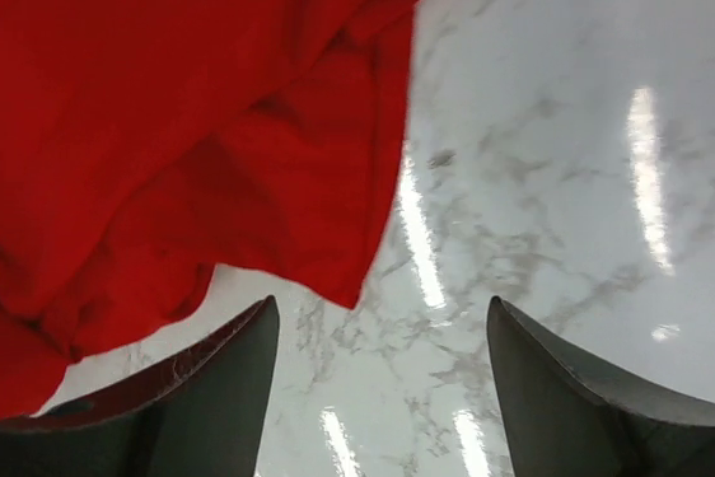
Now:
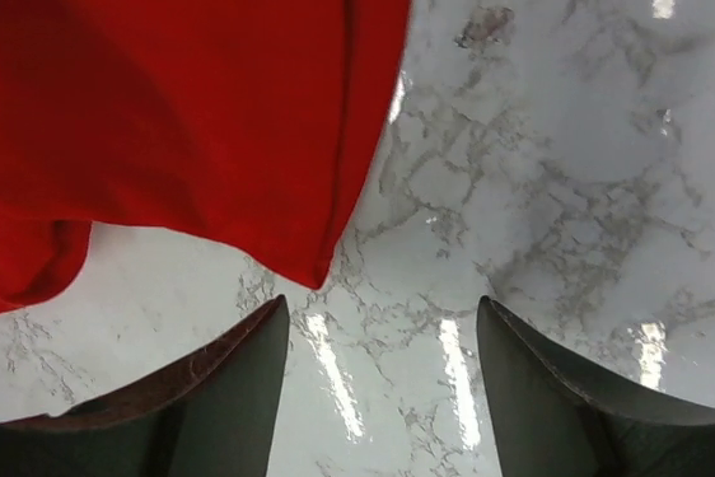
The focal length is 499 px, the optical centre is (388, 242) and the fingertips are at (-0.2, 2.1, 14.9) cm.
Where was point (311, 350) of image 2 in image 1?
[346, 357]
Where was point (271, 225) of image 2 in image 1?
[325, 267]
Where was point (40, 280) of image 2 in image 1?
[182, 305]
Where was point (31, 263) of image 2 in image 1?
[179, 292]
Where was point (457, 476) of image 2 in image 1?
[447, 453]
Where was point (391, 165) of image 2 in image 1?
[395, 232]
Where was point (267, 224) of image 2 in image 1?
[323, 267]
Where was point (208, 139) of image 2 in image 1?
[291, 216]
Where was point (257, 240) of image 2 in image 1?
[316, 276]
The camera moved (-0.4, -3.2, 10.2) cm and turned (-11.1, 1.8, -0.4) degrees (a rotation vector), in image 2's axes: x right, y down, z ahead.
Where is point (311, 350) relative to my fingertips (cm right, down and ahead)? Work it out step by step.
In image 1: (346, 357)
Lens distortion: small
With the camera's turn undone = (346, 357) rotated by (11.1, -1.8, 0.4) degrees = (331, 258)
Disparity in y = 258 - 350 = -92 px
Pixels from centre = 258 - 242 = 16 px
Depth = (focal length * move down - pixels from centre * move ahead) / disparity = (499 * (-3.2) - 16 * 10.2) / (-92) = (-1596.8 - 163.2) / (-92) = -1760 / (-92) = 19.1 cm
Right of the camera = (x - centre x) * depth / focal length = (311 - 388) * 19.1 / 499 = -2.9 cm
Down from the camera = (y - centre y) * depth / focal length = (350 - 242) * 19.1 / 499 = 4.1 cm
Offset = (right, down, depth) - fingertips = (-2.9, 4.1, 19.1) - (-0.2, 2.1, 14.9) = (-2.7, 2.0, 4.2) cm
Would closing now pinch that exact spot? no
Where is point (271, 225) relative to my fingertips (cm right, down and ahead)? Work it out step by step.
In image 1: (325, 267)
Lens distortion: small
With the camera's turn undone = (325, 267) rotated by (11.1, -1.8, 0.4) degrees = (308, 169)
Disparity in y = 169 - 225 = -56 px
Pixels from centre = 169 - 242 = -73 px
Depth = (focal length * move down - pixels from centre * move ahead) / disparity = (499 * (-3.2) - (-73) * 10.2) / (-56) = (-1596.8 - (-744.6)) / (-56) = -852.2 / (-56) = 15.2 cm
Right of the camera = (x - centre x) * depth / focal length = (271 - 388) * 15.2 / 499 = -3.6 cm
Down from the camera = (y - centre y) * depth / focal length = (225 - 242) * 15.2 / 499 = -0.5 cm
Offset = (right, down, depth) - fingertips = (-3.6, -0.5, 15.2) - (-0.2, 2.1, 14.9) = (-3.4, -2.6, 0.3) cm
Would closing now pinch that exact spot? no
